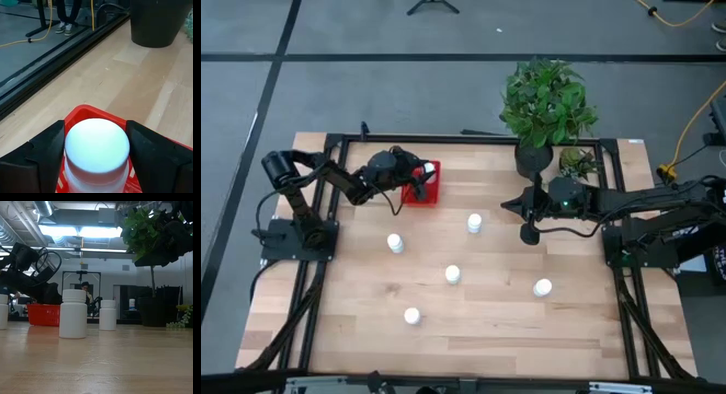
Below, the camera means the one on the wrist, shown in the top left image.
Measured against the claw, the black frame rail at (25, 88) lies left.
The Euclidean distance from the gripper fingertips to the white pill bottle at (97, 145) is 0.023 metres.
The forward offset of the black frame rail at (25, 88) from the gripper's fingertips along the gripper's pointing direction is 0.120 metres.
